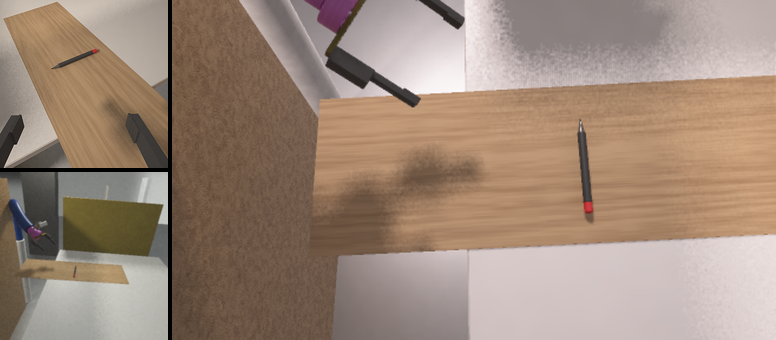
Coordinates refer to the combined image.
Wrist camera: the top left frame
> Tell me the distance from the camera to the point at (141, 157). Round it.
22 cm
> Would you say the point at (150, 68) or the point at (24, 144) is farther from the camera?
The point at (150, 68)
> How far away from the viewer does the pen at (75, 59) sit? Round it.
33 cm
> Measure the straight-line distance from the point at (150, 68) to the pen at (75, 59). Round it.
18 cm
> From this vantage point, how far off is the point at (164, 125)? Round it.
25 cm
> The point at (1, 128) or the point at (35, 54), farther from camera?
The point at (35, 54)
